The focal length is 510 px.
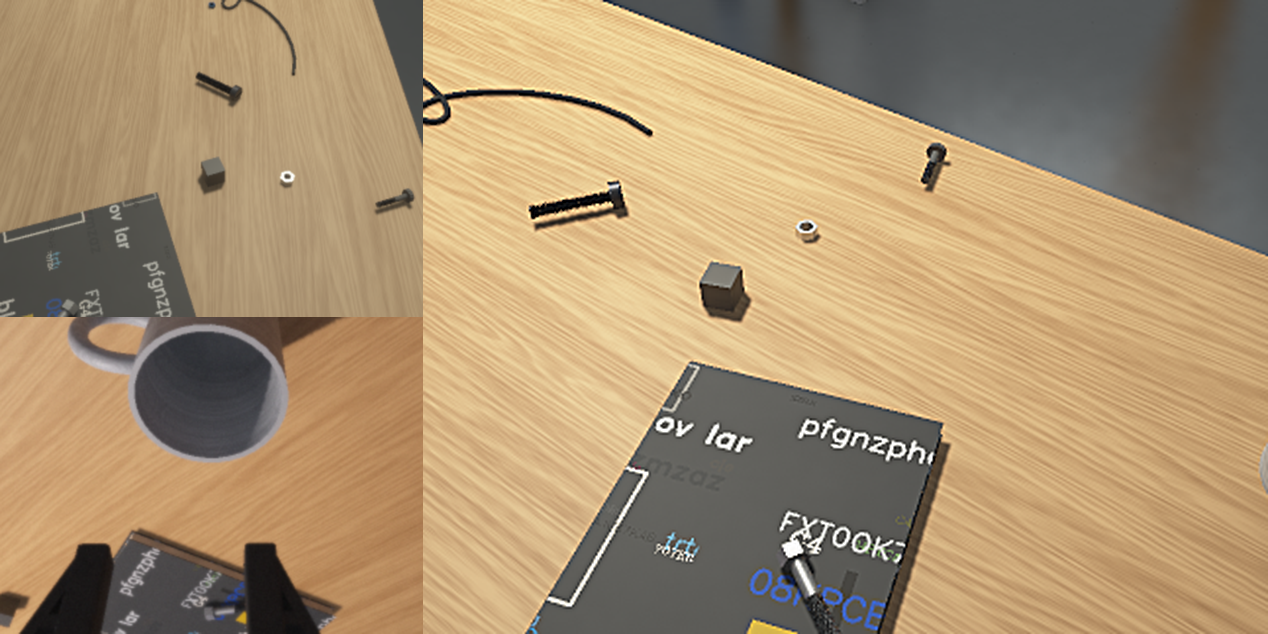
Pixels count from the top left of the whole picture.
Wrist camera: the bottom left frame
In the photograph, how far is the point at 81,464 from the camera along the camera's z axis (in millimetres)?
388

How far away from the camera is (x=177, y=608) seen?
1.589ft

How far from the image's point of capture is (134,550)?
0.433m

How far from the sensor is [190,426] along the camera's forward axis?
0.915 feet

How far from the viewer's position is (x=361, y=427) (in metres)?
0.354

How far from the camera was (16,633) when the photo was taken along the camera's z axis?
0.539 meters

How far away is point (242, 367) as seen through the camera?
32.3 centimetres

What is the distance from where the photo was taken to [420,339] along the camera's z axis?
1.015 feet
